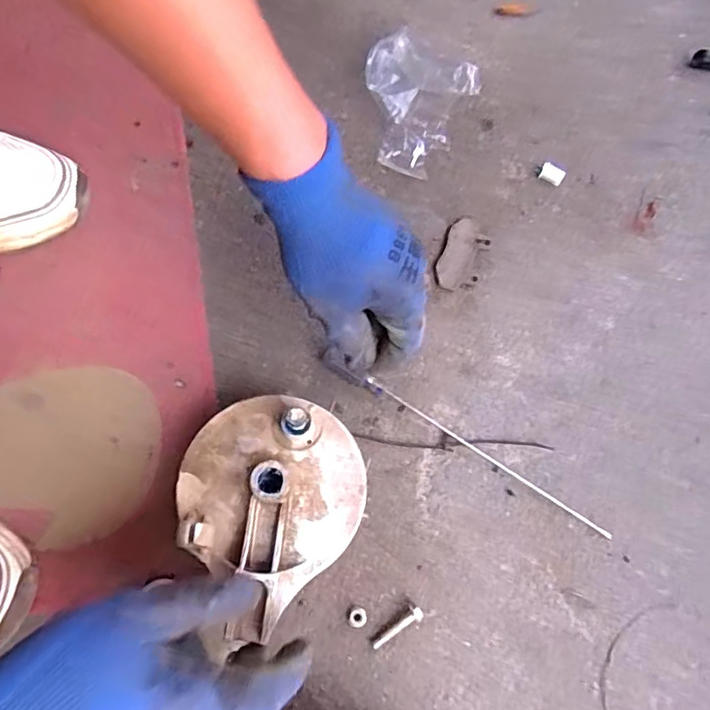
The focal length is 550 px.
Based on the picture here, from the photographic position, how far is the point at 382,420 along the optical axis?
428 millimetres

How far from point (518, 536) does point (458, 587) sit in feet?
0.19

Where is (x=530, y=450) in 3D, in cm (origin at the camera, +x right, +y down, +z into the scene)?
(13.4, 7.3, 41.8)

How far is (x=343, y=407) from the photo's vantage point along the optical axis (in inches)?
17.00

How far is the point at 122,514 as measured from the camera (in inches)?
15.39

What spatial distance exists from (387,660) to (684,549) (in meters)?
0.23

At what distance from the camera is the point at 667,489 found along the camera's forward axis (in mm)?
410

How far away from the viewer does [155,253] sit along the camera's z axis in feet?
1.54

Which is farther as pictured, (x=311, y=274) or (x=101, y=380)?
(x=101, y=380)

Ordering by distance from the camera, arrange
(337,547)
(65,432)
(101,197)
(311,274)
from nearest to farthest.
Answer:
(311,274)
(337,547)
(65,432)
(101,197)

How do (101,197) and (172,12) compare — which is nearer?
(172,12)

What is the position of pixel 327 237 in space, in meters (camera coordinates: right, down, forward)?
(-0.015, -0.065, 0.301)

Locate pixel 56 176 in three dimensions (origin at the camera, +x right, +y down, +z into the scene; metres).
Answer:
(-0.246, -0.147, 0.451)

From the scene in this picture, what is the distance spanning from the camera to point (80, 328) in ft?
1.44

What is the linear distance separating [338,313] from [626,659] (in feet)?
1.00

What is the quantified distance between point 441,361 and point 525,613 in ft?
0.63

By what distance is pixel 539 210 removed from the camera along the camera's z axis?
0.49 metres

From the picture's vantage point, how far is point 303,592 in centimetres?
38.1

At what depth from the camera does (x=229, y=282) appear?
0.47 metres

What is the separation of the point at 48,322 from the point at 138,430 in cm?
11.8

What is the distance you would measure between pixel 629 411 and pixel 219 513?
318mm

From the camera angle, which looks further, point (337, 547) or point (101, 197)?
point (101, 197)

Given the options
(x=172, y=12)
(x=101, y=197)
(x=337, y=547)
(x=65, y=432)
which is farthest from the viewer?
(x=101, y=197)
